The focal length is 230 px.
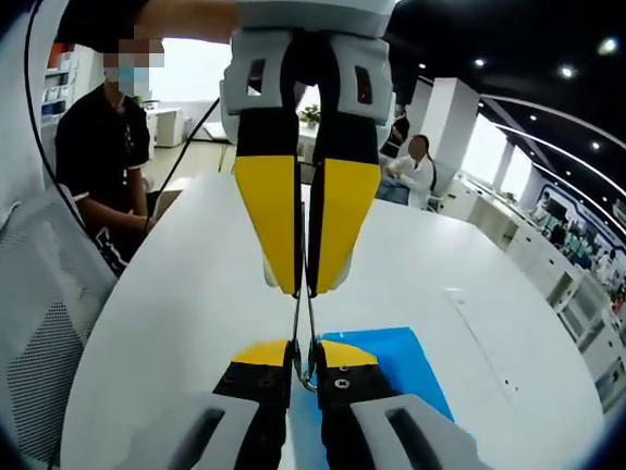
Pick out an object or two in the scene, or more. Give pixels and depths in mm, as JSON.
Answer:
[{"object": "tweezers", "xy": [305, 331], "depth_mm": 270}]

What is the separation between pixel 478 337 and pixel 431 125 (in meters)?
4.362

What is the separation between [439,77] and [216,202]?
4.868 m

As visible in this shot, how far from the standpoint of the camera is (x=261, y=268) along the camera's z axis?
35.0 cm

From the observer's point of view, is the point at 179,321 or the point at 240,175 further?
the point at 179,321

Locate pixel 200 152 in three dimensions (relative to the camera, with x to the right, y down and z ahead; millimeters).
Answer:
(-1867, -1386, 3360)

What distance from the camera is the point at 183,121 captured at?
343.2 centimetres

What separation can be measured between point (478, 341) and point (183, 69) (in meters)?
5.126

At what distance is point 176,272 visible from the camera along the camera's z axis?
290 mm

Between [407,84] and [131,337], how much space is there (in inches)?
78.70

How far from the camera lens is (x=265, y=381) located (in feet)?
0.224

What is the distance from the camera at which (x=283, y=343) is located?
0.097 metres

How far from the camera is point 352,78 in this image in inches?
3.33

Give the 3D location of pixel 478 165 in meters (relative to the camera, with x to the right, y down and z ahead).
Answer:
(3.660, -1.532, 3.958)

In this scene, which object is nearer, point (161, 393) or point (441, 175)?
point (161, 393)

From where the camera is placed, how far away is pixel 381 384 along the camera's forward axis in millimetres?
66

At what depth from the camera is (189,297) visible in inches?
10.29

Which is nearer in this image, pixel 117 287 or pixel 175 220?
pixel 117 287
